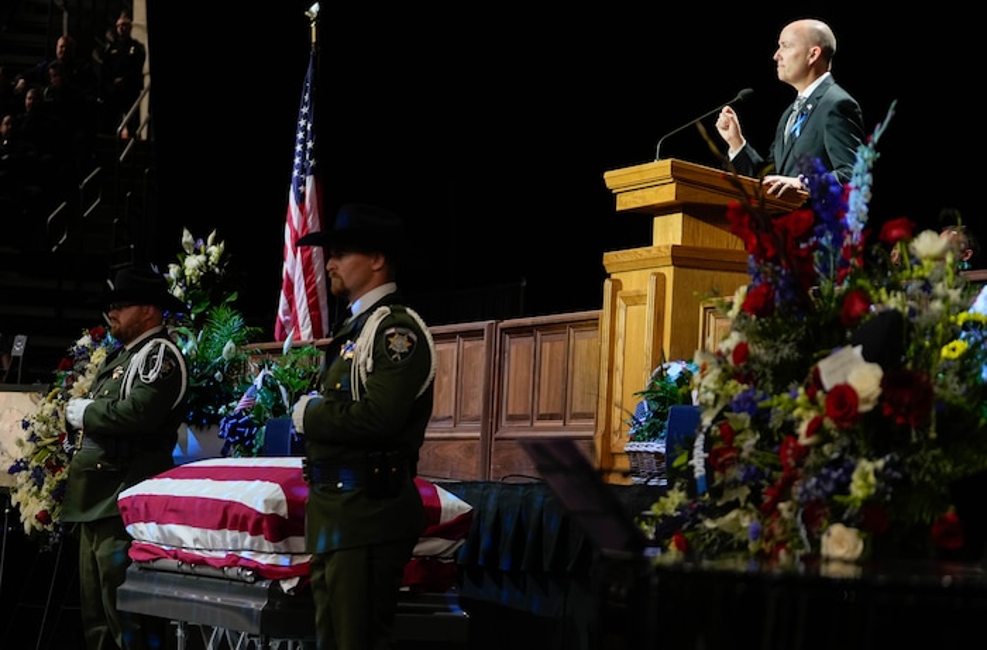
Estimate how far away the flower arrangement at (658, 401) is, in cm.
953.1
